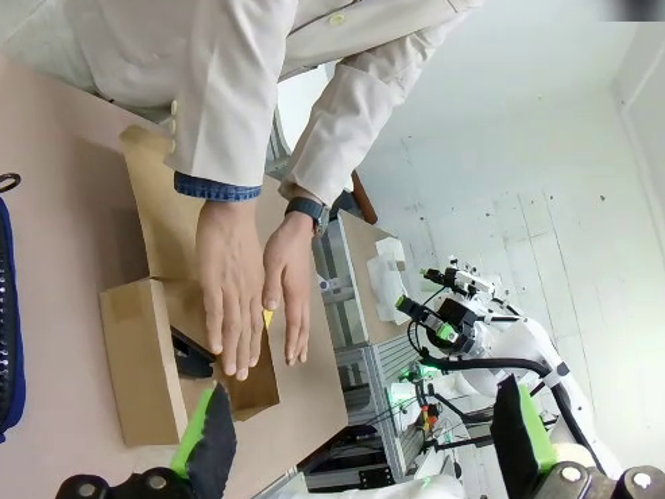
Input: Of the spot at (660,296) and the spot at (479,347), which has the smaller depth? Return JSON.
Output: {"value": "spot at (479,347)"}
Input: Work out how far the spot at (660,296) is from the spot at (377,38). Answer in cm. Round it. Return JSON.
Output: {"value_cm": 316}
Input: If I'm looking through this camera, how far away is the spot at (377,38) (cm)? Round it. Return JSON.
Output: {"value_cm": 67}
